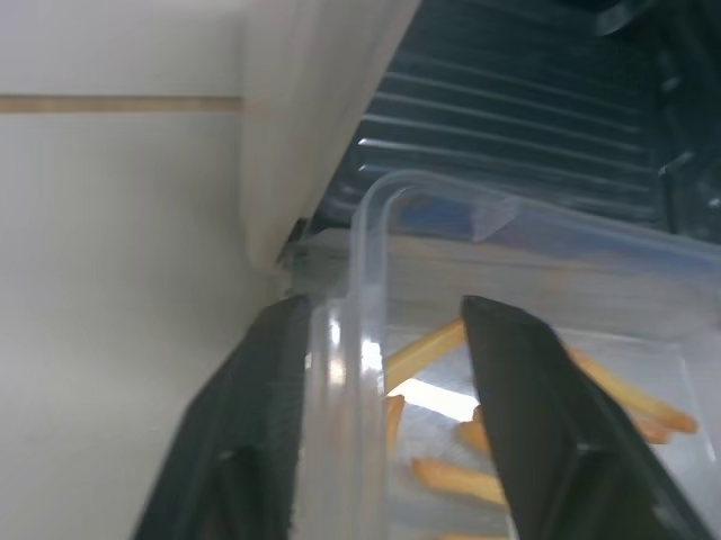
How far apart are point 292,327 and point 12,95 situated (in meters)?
0.193

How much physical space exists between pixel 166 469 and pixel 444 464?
0.434ft

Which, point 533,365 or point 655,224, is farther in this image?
point 655,224

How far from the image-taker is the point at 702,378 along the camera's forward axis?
0.224 m

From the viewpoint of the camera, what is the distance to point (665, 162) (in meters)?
0.247

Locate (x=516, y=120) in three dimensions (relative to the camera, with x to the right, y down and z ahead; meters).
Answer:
(0.075, -0.073, 0.212)

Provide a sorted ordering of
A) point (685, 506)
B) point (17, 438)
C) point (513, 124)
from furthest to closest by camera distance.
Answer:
point (513, 124) > point (17, 438) > point (685, 506)

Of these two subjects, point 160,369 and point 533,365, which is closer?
point 533,365

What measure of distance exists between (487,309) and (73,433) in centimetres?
14.3

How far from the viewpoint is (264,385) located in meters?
0.066

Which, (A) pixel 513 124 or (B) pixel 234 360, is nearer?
(B) pixel 234 360

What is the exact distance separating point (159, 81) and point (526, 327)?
0.205m

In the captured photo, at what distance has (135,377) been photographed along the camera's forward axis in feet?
0.524

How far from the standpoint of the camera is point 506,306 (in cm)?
9.1

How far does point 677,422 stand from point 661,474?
0.185 metres

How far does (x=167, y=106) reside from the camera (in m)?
0.203

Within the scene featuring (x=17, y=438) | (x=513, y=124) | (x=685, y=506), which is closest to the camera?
(x=685, y=506)

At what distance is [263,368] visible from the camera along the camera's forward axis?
0.226 ft

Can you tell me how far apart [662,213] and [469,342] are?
0.196m

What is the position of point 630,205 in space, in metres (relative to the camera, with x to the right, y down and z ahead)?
(0.136, -0.034, 0.223)

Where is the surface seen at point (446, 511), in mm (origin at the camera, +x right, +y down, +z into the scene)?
(32, 89, 163)

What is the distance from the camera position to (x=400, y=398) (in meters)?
0.171

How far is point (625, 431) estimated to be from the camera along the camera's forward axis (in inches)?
2.49
